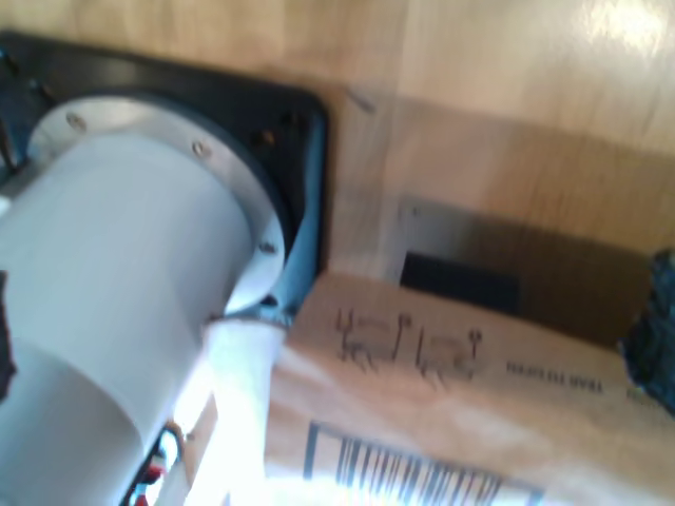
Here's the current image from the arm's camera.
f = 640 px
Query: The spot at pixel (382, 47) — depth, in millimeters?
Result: Roughly 225 millimeters.
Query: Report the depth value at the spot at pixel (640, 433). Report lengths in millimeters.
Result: 186 millimeters, roughly.
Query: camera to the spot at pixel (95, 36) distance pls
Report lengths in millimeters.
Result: 253 millimeters.
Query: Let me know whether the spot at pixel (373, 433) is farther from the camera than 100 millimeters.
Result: Yes.
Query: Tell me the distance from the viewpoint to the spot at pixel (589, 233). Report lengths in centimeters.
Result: It's roughly 25.4 centimeters from the lens.
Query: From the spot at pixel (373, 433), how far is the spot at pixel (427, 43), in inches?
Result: 5.2 inches or so.
